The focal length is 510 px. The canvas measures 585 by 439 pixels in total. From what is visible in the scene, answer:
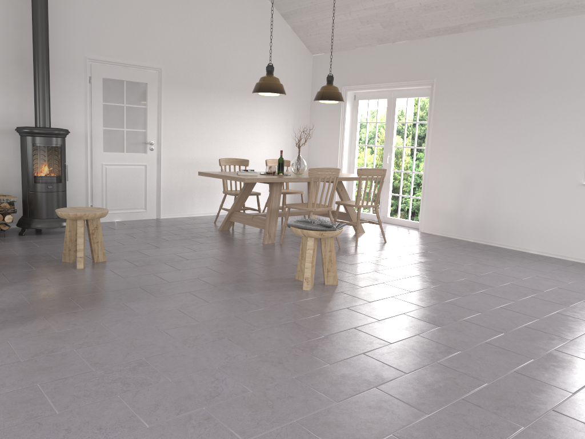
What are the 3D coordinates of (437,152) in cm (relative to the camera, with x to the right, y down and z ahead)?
(196, -90, 685)

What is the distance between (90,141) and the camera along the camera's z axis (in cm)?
646

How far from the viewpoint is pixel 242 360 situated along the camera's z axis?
2.66 metres

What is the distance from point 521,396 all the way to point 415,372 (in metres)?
0.50

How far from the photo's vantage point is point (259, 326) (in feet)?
10.3

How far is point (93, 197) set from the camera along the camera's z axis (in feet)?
21.5

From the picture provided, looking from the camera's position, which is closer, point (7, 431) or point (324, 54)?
point (7, 431)

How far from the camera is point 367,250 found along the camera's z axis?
18.5ft

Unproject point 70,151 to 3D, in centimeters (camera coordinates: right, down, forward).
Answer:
(-276, -84, 629)

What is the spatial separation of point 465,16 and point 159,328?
532 centimetres

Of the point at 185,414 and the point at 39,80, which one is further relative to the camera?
the point at 39,80

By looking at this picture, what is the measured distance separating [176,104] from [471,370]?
5.67 meters

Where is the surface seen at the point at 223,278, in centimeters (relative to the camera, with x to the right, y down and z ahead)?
(-58, 49, 423)

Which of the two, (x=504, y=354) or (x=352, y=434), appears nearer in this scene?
(x=352, y=434)

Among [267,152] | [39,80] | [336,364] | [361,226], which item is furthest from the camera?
[267,152]

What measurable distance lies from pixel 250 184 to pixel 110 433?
4.63 m

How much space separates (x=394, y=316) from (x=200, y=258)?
2.15 meters

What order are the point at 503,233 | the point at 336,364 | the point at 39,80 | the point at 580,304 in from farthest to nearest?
the point at 503,233, the point at 39,80, the point at 580,304, the point at 336,364

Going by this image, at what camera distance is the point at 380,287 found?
4.16 metres

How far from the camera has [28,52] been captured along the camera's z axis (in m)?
5.84

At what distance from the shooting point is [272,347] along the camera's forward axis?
2.84 metres

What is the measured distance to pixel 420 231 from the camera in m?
7.17

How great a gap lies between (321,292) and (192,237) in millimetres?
2438
